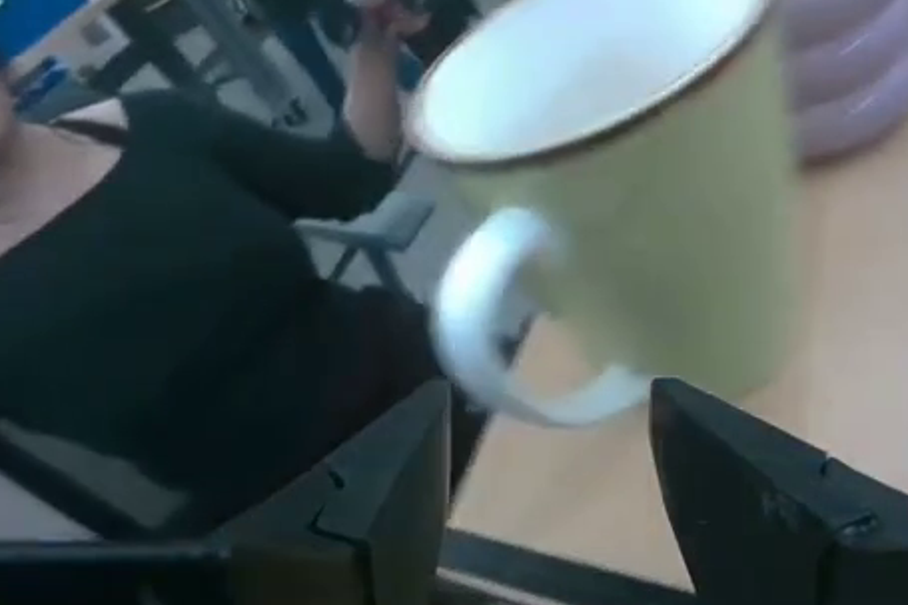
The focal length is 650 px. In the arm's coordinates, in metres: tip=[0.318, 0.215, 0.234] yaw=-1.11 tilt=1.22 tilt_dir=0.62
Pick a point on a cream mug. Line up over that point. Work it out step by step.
Cream mug: at (671, 230)
Spot straight below the gripper: (671, 597)
Gap right in the image ≈ 0.028 m
Gap up in the image ≈ 0.056 m
Image right, in the arm's axes = (cos(yaw), sin(yaw)) = (cos(-1.11), sin(-1.11)) = (0.445, -0.896)
Image up, in the arm's axes = (-sin(yaw), cos(yaw)) = (0.896, 0.445)
Move = gap right × image right + gap up × image up = 0.028 × (0.445, -0.896) + 0.056 × (0.896, 0.445) = (0.063, 0.000) m
New position = tip + move = (0.318, 0.215) + (0.063, 0.000) = (0.381, 0.215) m
Distance to move = √(0.063² + 0.000²) = 0.063 m
Lined up before moving (within 0.02 m)? 0.063 ≥ 0.02, so no
